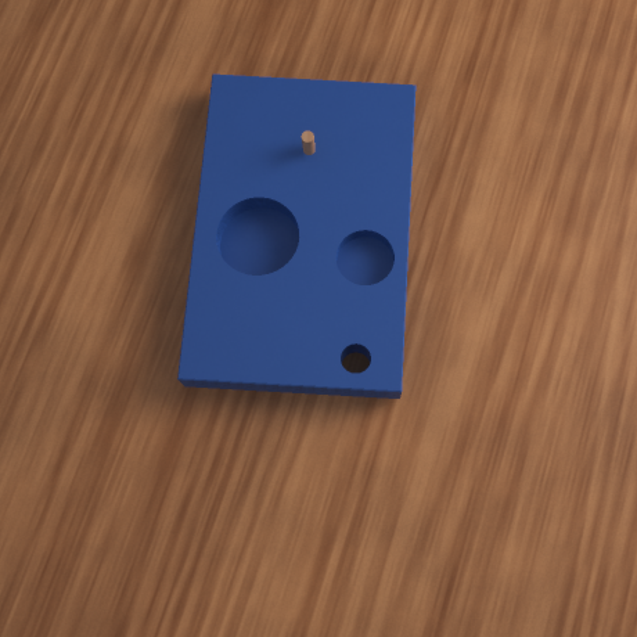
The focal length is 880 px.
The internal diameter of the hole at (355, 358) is 12mm.
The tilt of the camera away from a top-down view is 15°.
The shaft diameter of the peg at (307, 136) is 5mm.
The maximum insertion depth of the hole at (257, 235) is 12mm.
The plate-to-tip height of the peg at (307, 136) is 12mm.
